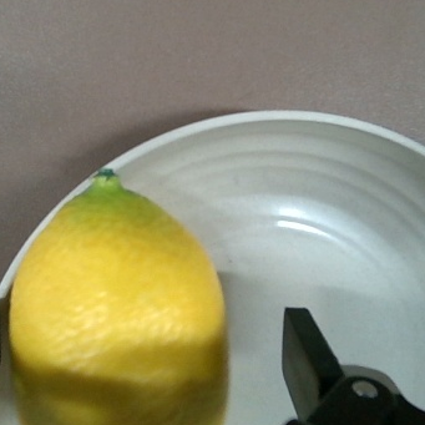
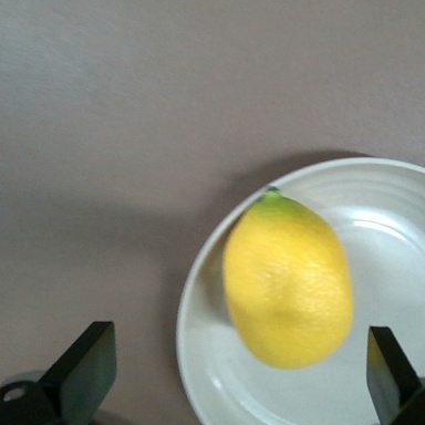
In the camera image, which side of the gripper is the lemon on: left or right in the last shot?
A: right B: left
A
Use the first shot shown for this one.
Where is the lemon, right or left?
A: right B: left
B
